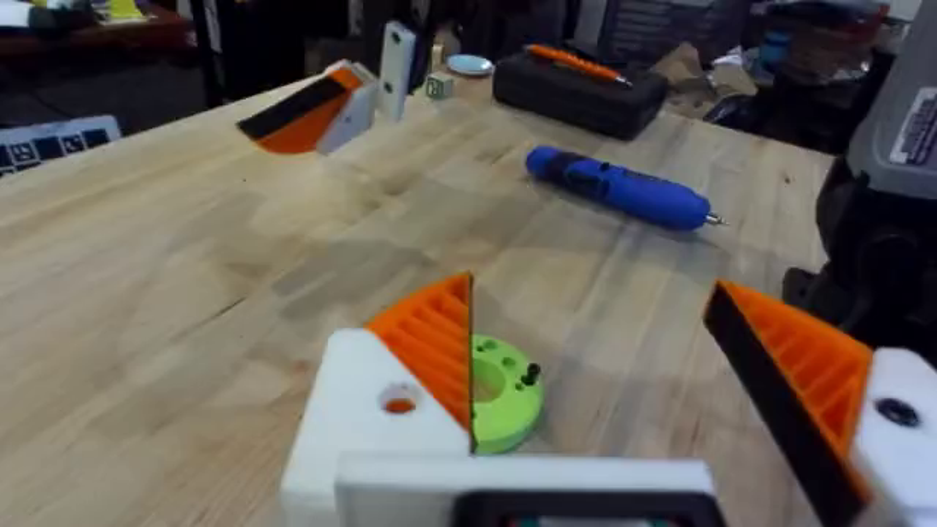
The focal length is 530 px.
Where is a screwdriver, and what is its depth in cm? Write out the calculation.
Pixel: (622, 188)
Endpoints: (526, 162), (721, 220)
Size in the image = √((721 - 526)² + (220 - 162)²) = 203 px
Physical size ≈ 22.7 cm
Depth = focal length · physical size / size in the image = 530 · 22.7 / 203 = 59.3 cm
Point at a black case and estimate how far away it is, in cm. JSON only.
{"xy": [579, 88], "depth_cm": 74.8}
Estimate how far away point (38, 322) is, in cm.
37.7
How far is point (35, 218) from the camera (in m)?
0.472
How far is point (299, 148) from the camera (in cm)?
34.9
